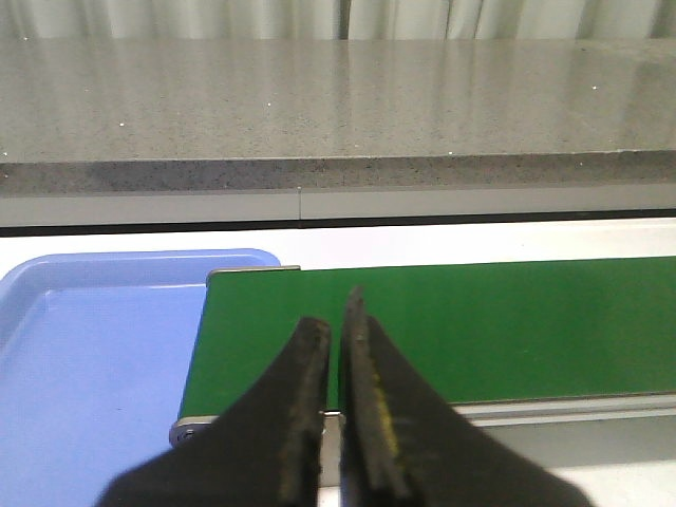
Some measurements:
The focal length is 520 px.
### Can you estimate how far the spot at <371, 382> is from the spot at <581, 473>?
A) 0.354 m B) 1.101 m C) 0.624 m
A

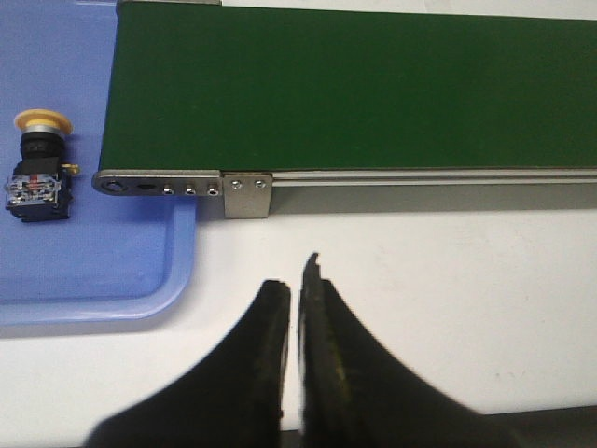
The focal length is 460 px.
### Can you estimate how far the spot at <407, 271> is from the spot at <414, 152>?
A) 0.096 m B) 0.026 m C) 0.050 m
A

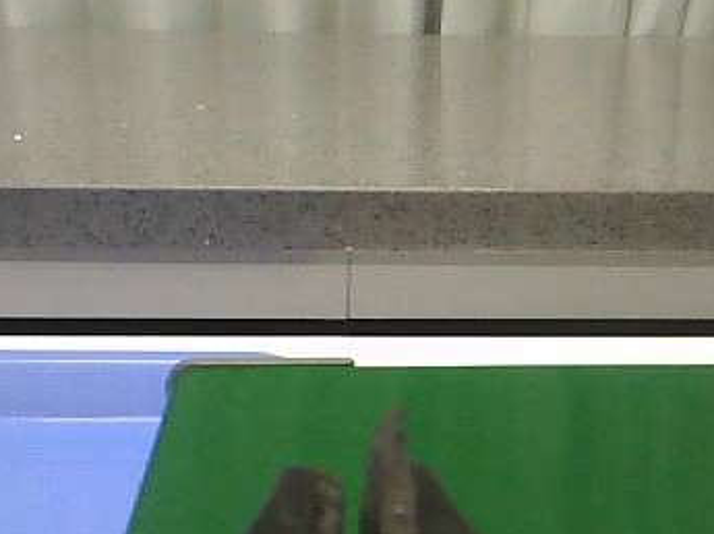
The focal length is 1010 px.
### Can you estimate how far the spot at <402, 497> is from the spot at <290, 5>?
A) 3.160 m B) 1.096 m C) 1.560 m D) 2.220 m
B

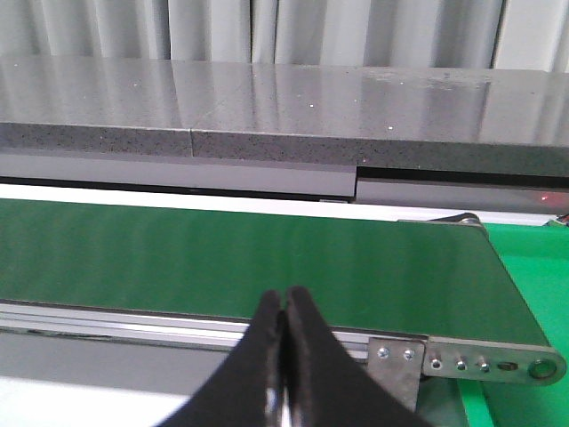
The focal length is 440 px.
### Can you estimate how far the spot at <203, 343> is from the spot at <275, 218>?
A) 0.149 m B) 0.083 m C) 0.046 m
A

